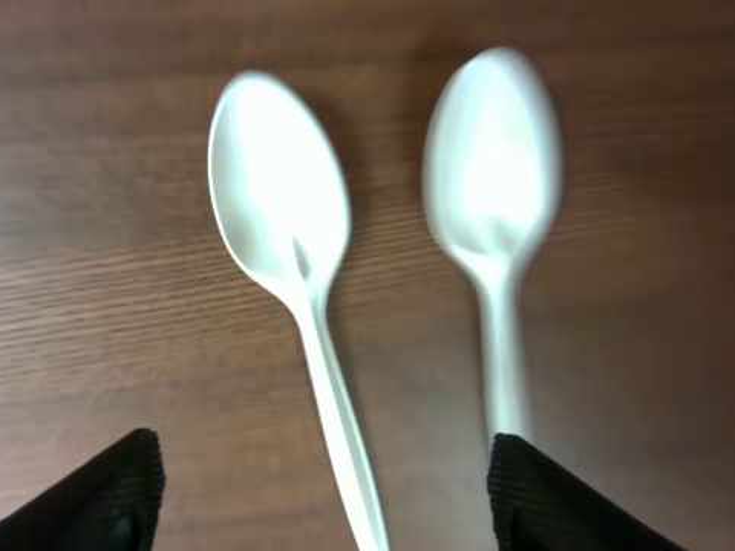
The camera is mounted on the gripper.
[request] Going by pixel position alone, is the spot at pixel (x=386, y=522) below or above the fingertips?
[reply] Below
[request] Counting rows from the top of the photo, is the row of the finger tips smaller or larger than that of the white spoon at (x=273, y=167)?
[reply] Larger
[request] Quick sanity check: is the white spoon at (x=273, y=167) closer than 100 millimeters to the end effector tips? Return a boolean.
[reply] True
